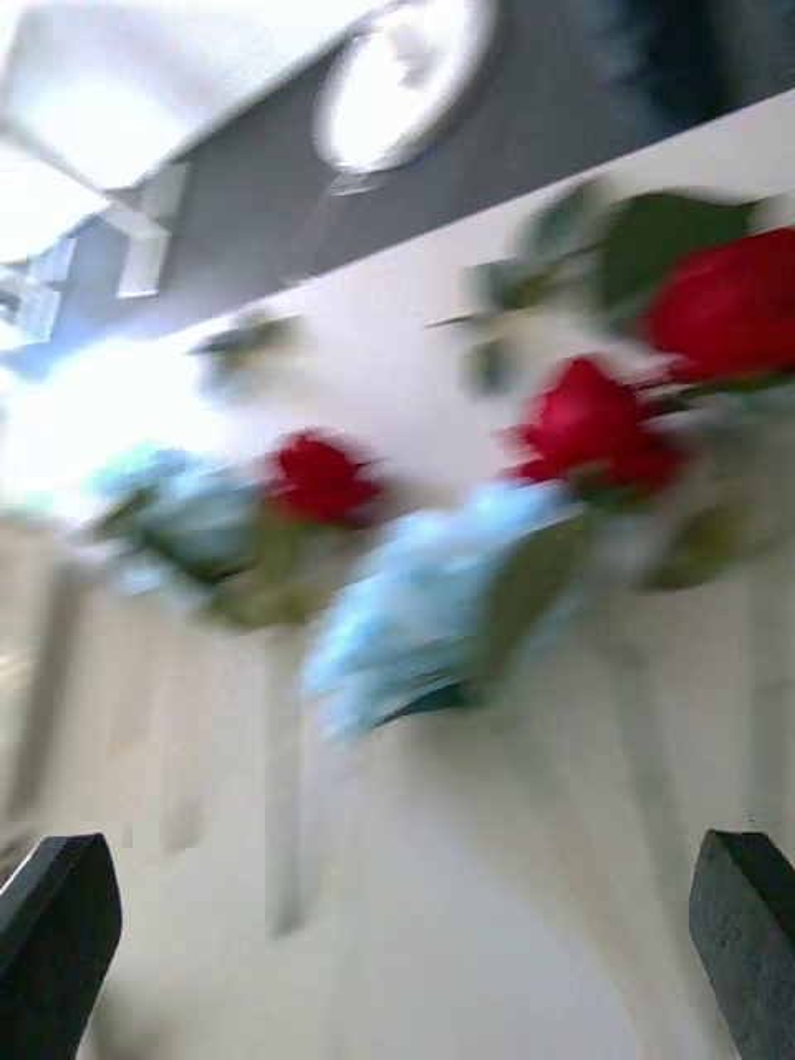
1. Any idea how far the rose at [744, 307] is from the leaf at [534, 575] in cm?
About 14.9 cm apart.
2. Jaw opening for the red flower at [307, 476] in cm?
Approximately 6.9 cm.
3. i need the depth for the rose at [744, 307]
(in cm)
27.4 cm.
4. Which is the more distant of the red flower at [307, 476] and the leaf at [534, 575]?
The red flower lies farther out.
